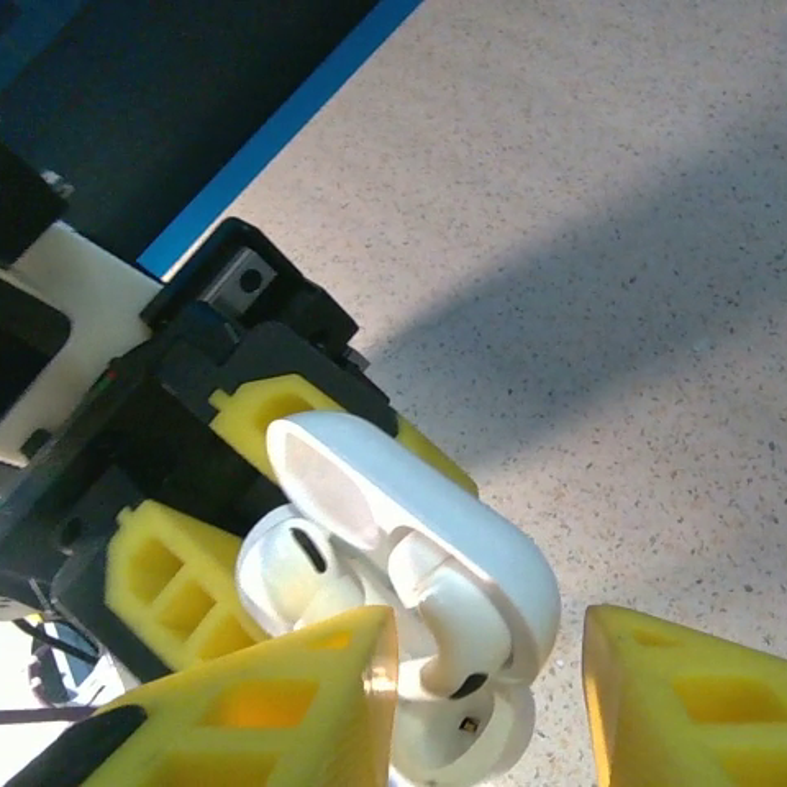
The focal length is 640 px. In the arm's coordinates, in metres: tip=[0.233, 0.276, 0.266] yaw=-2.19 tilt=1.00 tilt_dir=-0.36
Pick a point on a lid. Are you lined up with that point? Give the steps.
Lid: pixel (445, 514)
Where the gripper would land if lowered vertically: (489, 638)
Offset right in the image ≈ -0.002 m
Offset up in the image ≈ 0.016 m
Image right, in the arm's axes = (cos(yaw), sin(yaw)) = (cos(-2.19), sin(-2.19)) = (-0.580, -0.814)
Image up, in the arm's axes = (-sin(yaw), cos(yaw)) = (0.814, -0.580)
Move = offset right × image right + offset up × image up = -0.002 × (-0.580, -0.814) + 0.016 × (0.814, -0.580) = (0.014, -0.008) m
Target = tip + move = (0.233, 0.276) + (0.014, -0.008) = (0.247, 0.268) m
Length of the move = √(0.014² + (-0.008)²) = 0.016 m
Lined up (within 0.02 m)? 0.016 < 0.02, so yes
